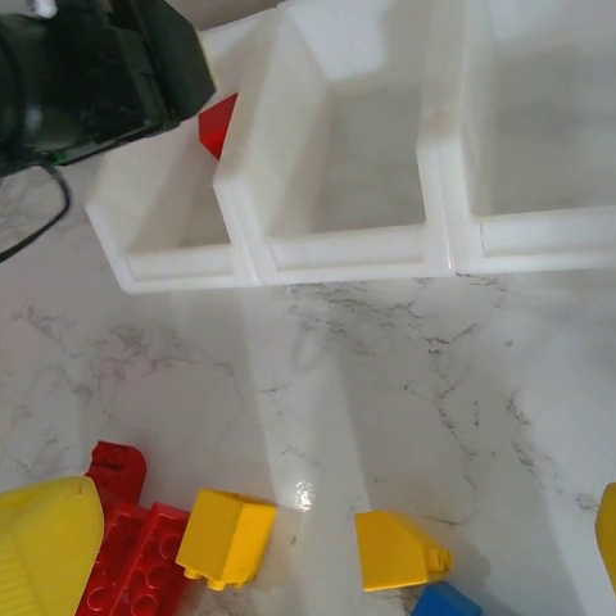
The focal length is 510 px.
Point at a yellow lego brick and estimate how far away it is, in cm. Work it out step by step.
Position in the image: (402, 557)
Edges: (360, 552), (438, 542)
Span in the image = √((438 - 360)² + (552 - 542)²) = 79 px
True span ≈ 3.6 cm
Depth = focal length × true span / span in the image = 510 × 3.6 / 79 = 23.2 cm
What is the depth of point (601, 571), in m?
0.21
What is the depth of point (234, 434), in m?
0.31
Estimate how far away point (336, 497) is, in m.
0.27
